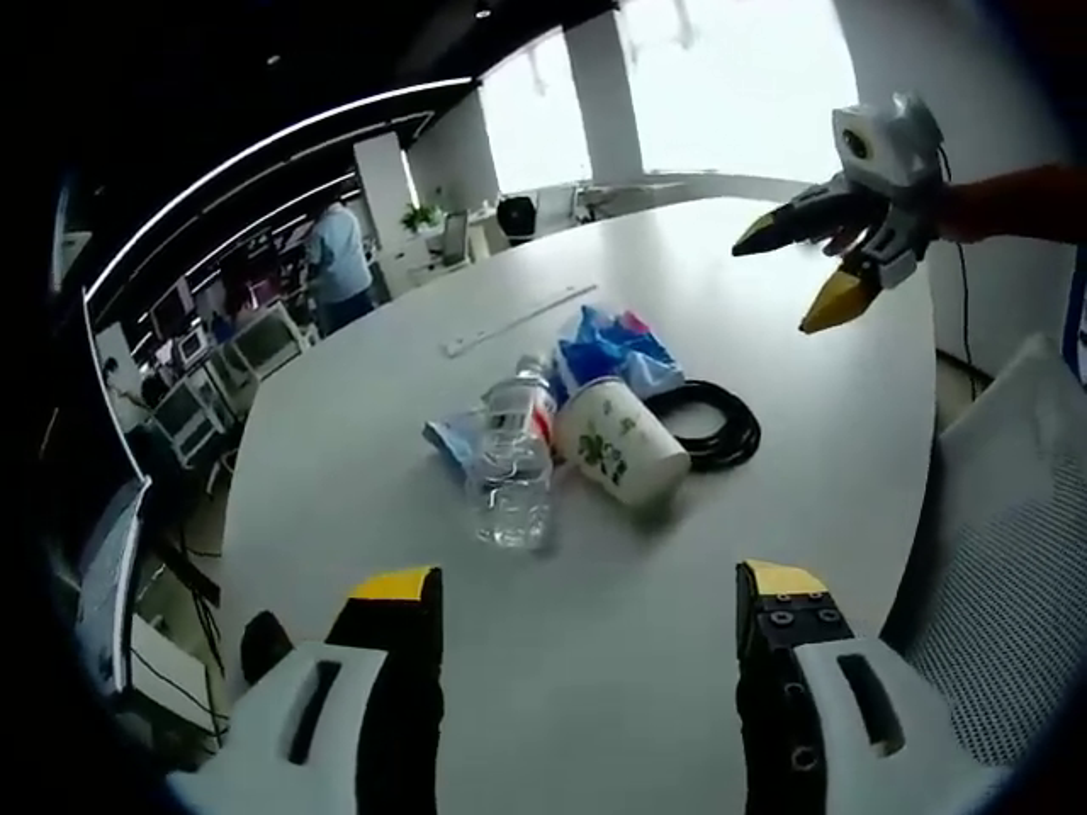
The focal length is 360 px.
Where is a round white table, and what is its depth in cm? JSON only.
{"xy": [340, 510], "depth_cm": 29.7}
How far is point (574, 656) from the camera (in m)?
0.17
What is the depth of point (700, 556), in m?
0.21
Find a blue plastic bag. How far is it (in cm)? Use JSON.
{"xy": [612, 348], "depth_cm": 31.0}
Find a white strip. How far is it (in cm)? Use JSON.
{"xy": [518, 320], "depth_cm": 56.3}
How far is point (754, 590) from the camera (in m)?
0.08
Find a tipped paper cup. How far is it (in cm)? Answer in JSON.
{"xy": [620, 445], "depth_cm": 22.5}
